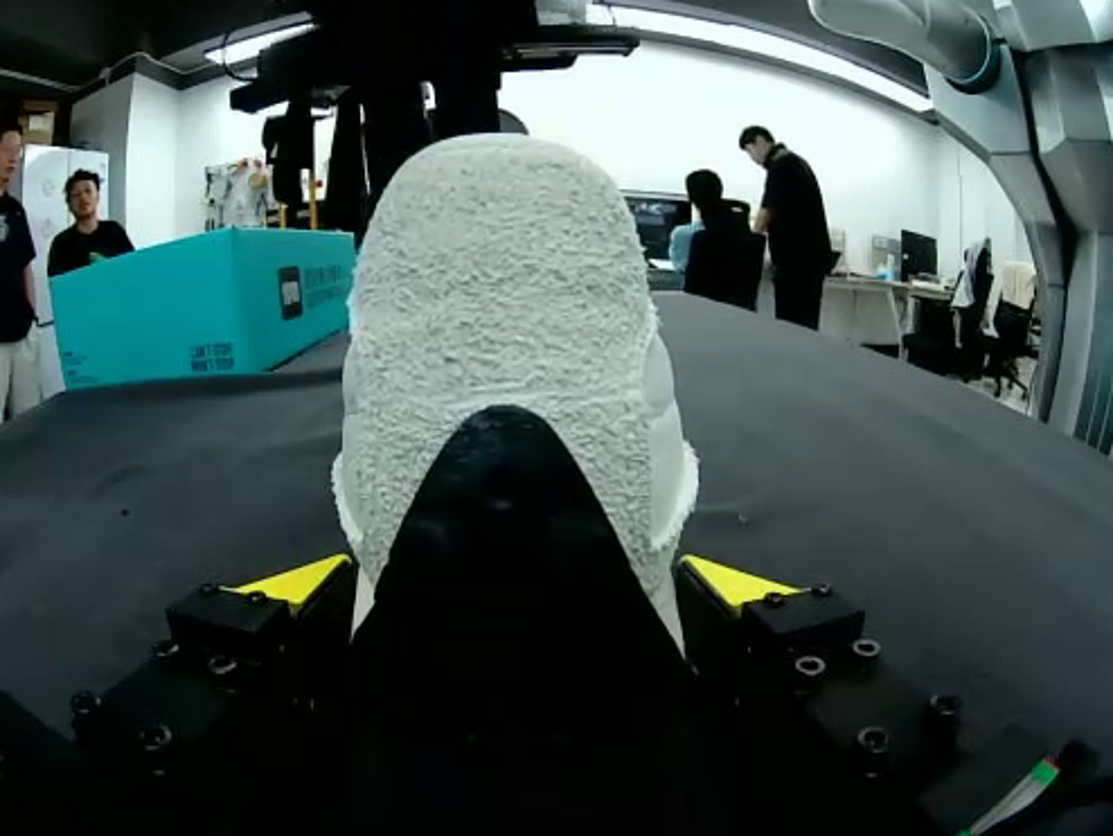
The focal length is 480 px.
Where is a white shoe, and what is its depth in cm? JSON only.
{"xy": [501, 289], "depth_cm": 8.1}
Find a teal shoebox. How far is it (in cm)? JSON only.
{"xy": [230, 300], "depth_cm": 35.8}
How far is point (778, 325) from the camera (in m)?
0.600
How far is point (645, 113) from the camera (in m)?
2.882
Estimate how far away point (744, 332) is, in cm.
54.3
